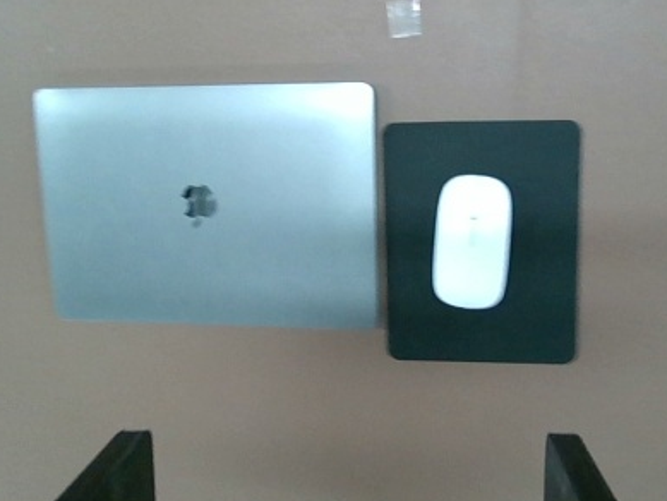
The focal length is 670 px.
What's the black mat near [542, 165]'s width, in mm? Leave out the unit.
160

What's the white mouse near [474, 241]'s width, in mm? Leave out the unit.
64

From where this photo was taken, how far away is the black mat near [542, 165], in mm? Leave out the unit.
541

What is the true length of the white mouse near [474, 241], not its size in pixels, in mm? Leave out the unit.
112

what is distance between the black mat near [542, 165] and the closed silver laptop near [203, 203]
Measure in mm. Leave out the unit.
288

